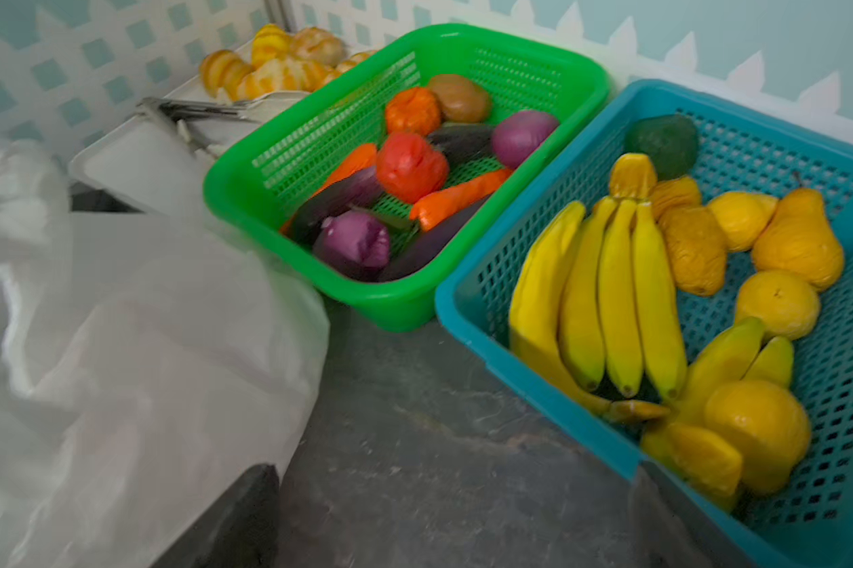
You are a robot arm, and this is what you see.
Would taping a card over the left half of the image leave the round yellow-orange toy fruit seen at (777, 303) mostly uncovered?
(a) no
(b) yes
b
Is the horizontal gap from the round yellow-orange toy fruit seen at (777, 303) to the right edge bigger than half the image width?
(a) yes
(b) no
b
